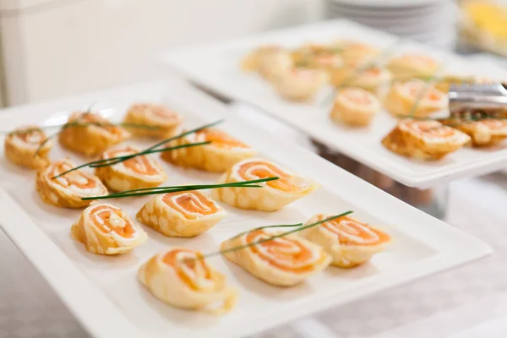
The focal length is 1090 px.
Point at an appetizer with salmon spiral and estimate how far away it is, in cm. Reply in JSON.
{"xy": [276, 256], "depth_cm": 55.7}
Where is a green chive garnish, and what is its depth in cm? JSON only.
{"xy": [181, 188], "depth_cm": 61.4}
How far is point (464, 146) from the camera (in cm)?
70.2
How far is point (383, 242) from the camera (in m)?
0.57
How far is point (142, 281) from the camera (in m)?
0.56
